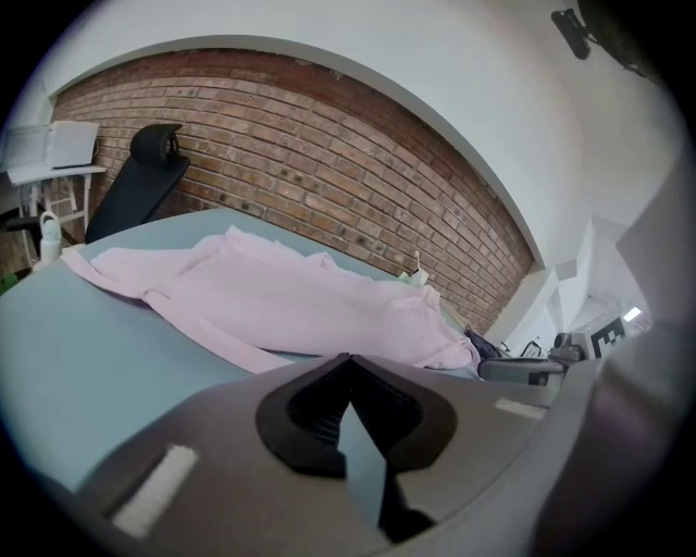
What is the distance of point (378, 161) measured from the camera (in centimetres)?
58.0

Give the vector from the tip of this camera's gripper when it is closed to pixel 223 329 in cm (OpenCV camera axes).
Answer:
(-13.9, 0.3, 3.6)

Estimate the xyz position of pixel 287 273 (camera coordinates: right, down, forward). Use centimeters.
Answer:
(-11.4, -0.6, 30.4)

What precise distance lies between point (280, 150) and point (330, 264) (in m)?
0.498

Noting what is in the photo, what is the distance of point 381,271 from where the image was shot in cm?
75.6

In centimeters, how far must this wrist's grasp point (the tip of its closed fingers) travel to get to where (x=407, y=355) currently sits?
18.0

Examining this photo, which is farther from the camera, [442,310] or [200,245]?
[442,310]

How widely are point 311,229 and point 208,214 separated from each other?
1.259ft

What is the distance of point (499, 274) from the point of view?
0.950 m

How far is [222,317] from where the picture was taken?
6.14 inches

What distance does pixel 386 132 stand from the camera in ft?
1.734

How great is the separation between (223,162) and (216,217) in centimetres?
28.5

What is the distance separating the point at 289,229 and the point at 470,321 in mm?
1411

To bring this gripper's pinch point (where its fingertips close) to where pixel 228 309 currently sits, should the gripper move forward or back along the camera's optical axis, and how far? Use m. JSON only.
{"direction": "forward", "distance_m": 0.060}

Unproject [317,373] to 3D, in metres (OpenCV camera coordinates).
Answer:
(-0.016, 0.051, 0.078)

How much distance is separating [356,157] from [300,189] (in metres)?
0.255

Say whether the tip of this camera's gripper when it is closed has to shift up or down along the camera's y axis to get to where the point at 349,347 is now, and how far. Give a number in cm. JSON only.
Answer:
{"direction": "down", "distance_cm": 4.5}

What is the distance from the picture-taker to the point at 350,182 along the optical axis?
603mm

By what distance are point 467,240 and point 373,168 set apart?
2.125 feet

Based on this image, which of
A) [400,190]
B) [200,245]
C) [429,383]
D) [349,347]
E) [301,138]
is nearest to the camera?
[429,383]

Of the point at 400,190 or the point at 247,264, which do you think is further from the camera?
the point at 400,190

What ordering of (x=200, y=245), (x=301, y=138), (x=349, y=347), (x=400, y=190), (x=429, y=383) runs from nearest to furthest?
(x=429, y=383) < (x=349, y=347) < (x=200, y=245) < (x=301, y=138) < (x=400, y=190)

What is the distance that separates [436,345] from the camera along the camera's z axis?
0.301 metres

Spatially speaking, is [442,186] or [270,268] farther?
[442,186]

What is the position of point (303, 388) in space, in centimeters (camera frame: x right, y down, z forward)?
(-1.9, 5.0, 6.3)

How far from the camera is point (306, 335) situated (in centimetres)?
19.8

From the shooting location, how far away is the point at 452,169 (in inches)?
24.36
